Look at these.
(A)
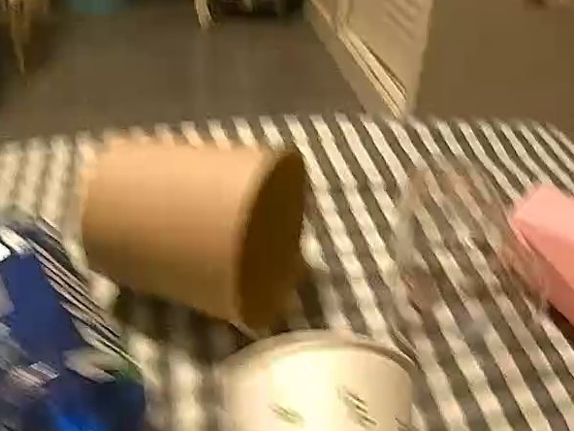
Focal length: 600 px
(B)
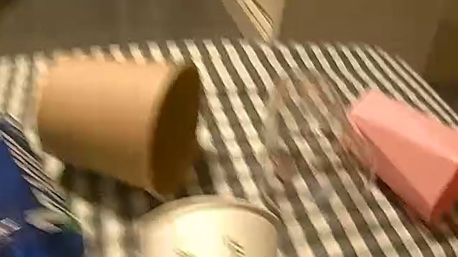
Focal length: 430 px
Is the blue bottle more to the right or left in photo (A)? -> left
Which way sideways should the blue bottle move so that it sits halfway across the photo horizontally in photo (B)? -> right
